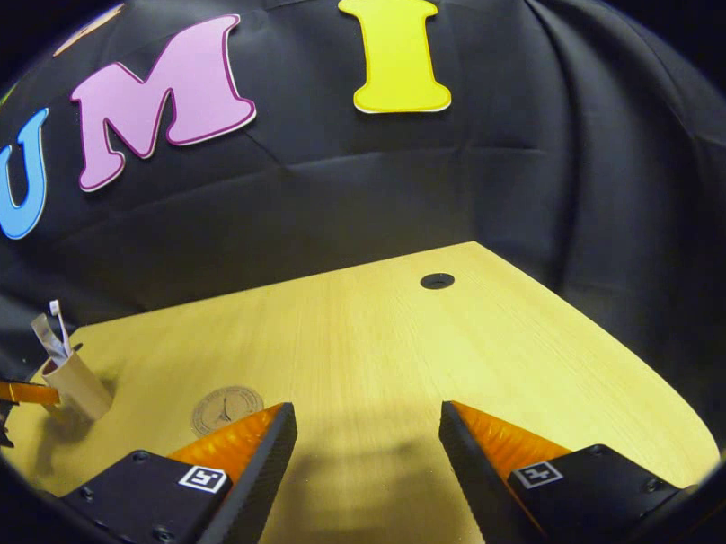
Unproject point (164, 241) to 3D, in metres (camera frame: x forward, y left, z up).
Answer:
(0.432, 0.358, 0.068)

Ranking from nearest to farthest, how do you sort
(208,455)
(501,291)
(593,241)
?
(208,455)
(501,291)
(593,241)

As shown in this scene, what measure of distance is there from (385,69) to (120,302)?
737 mm

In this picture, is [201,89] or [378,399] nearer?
[378,399]

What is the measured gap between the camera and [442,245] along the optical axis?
0.520 metres

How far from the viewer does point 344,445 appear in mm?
181

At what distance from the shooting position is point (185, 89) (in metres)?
0.303

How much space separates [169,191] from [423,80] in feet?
1.531

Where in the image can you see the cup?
(77,385)

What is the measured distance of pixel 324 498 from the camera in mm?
135

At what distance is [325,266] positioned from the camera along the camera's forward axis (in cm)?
51.0

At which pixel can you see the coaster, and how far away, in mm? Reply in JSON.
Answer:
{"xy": [226, 409], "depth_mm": 229}

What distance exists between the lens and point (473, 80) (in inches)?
14.29

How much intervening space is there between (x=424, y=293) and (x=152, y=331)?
1.539 feet

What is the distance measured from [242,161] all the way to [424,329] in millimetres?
380

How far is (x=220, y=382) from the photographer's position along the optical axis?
26.9 cm

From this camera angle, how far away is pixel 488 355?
245mm

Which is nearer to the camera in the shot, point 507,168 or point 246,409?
point 246,409

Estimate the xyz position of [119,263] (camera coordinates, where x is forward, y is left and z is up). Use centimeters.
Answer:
(42.9, 49.2, 2.7)
